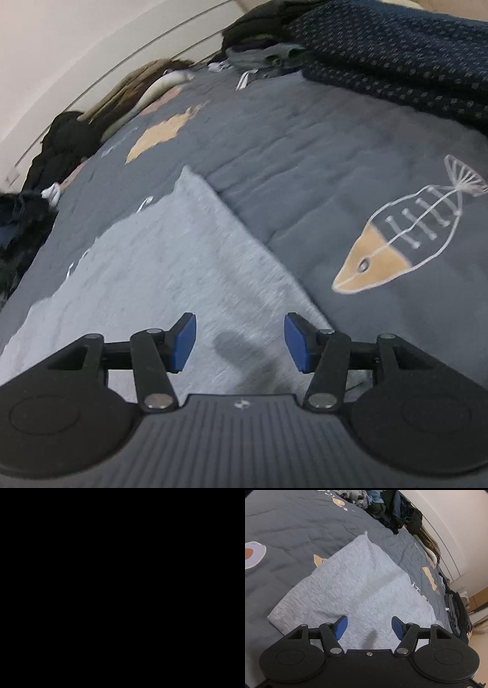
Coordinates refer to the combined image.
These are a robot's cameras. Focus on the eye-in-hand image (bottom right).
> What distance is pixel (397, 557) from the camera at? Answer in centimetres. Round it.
~43 centimetres
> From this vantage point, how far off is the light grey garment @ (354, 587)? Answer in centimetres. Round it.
~20 centimetres
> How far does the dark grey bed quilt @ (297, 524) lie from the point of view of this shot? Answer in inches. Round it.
~7 inches
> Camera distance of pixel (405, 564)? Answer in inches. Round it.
~18 inches
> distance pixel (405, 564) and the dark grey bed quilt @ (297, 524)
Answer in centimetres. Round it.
~43 centimetres
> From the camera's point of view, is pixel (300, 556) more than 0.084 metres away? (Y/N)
Y
